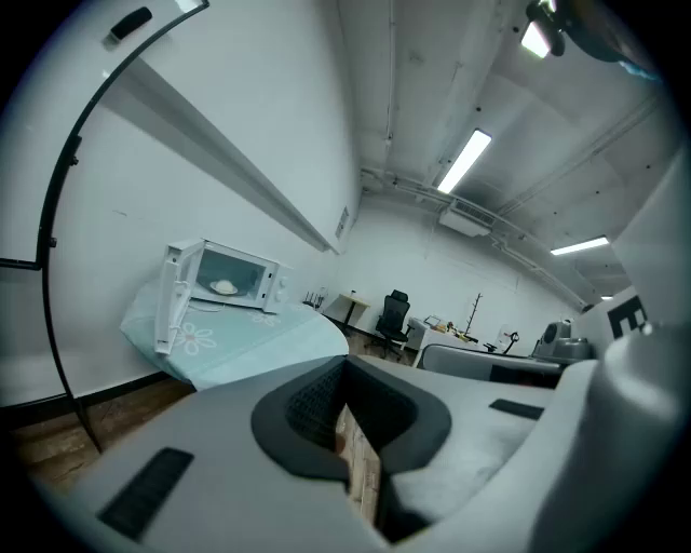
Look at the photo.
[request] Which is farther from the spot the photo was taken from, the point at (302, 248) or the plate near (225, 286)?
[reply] the point at (302, 248)
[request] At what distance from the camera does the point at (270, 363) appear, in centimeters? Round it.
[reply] 42 centimeters
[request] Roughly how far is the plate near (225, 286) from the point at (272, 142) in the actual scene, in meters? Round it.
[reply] 0.91 meters
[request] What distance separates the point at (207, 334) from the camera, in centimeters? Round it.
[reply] 40 centimeters
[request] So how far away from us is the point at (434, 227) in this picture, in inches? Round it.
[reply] 132 inches
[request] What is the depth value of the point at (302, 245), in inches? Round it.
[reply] 84 inches
